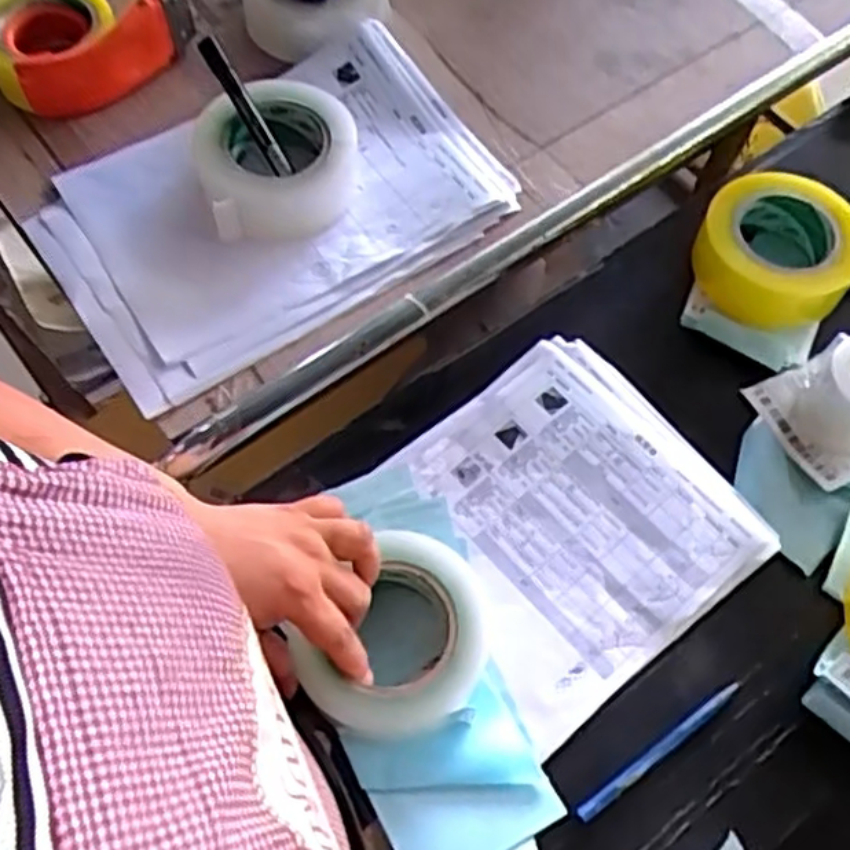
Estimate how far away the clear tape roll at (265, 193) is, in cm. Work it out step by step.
Edges: (191, 158), (359, 158)
Real size across the line of sight ≈ 13.3 cm
Size in the image = 359 − 191 = 168 px
Focal length ≈ 890 px
Distance from the camera = focal length × real size / size in the image = 890 × 13.3 / 168 = 70.5 cm
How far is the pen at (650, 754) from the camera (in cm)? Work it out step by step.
Edges: (577, 819), (740, 684)
Real size across the line of sight ≈ 13.3 cm
Size in the image = √((740 − 577)² + (819 − 684)²) = 212 px
Distance from the camera = focal length × real size / size in the image = 890 × 13.3 / 212 = 55.8 cm
